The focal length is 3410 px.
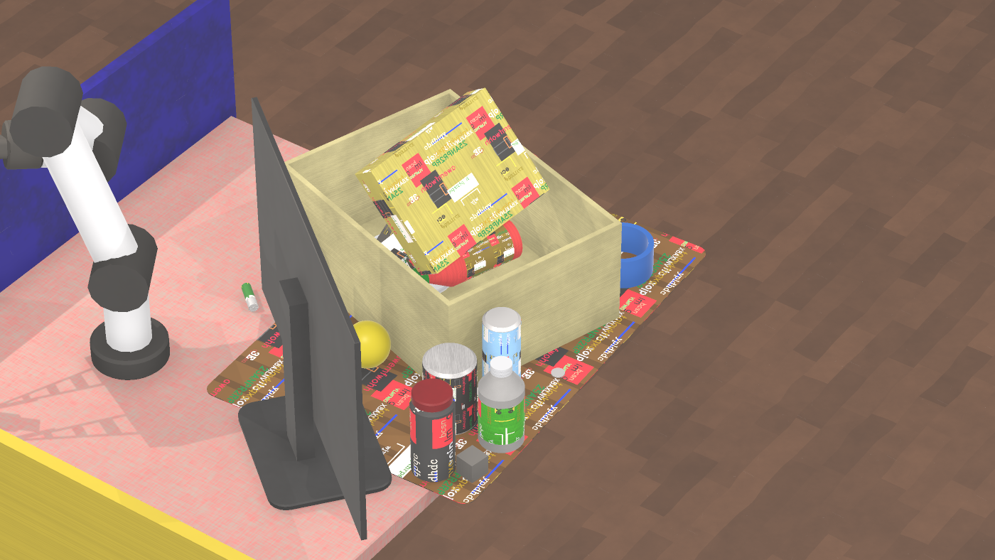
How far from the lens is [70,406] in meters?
4.698

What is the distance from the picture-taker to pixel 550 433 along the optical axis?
558.0 cm

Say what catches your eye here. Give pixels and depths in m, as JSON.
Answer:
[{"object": "ball", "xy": [372, 343], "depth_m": 4.716}, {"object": "jar", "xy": [432, 430], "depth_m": 4.510}]

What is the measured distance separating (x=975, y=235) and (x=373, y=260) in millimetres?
1616

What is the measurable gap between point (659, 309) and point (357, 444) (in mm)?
1618

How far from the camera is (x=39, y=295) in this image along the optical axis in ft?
16.030

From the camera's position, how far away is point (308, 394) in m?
4.528

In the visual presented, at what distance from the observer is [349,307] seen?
484.6 cm

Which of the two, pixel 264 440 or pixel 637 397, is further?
pixel 637 397

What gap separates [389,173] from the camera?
469.7 cm

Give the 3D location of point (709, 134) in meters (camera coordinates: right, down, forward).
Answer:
(0.387, -0.265, 6.219)

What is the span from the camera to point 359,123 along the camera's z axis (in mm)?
6247

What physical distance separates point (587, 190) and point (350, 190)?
1.197 meters

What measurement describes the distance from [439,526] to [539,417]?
77.1 cm

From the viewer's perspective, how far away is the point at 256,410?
467.5 cm

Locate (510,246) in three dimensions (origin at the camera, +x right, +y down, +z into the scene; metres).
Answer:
(0.019, -0.048, 4.841)

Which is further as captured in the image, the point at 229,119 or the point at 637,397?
the point at 637,397

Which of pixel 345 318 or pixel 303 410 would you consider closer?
pixel 345 318
